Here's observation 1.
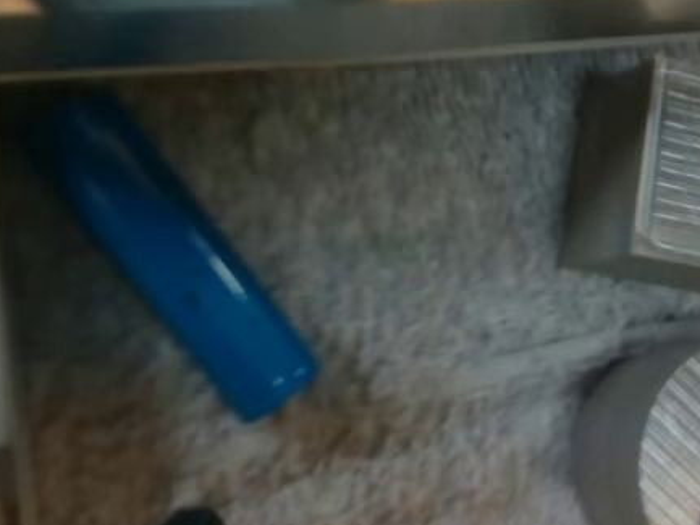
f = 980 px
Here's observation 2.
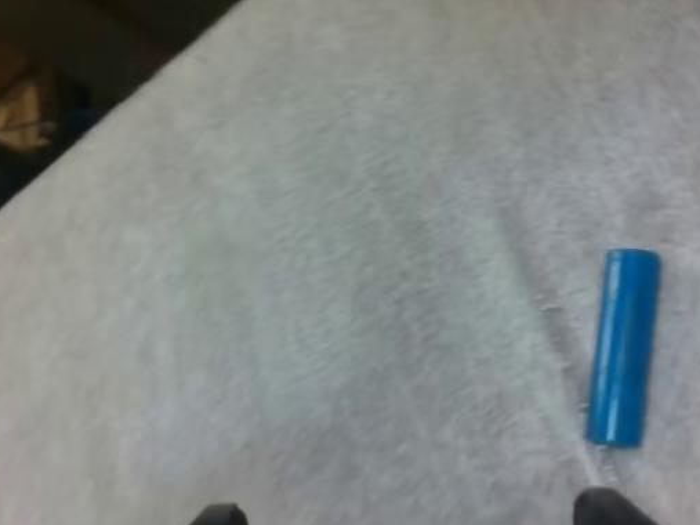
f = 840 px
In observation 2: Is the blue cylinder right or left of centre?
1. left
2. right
2
